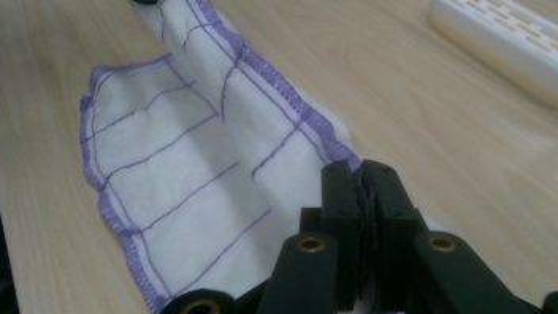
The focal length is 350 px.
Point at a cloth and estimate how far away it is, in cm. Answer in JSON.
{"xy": [225, 157], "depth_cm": 21.2}
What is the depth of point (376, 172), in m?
0.099
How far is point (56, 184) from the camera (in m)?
0.210
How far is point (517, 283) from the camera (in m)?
0.170
